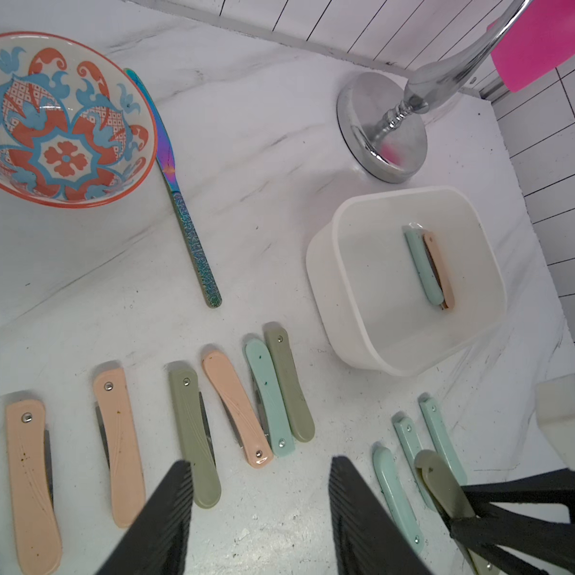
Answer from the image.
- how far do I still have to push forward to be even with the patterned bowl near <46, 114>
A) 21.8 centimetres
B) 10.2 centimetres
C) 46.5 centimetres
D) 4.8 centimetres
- A)
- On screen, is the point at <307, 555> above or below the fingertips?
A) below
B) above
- A)
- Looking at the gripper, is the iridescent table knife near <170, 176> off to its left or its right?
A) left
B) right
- A)
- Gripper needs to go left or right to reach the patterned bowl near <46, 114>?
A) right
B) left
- B)
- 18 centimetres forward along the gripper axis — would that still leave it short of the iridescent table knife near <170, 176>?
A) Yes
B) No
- A)
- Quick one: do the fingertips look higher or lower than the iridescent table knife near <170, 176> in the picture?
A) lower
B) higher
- A)
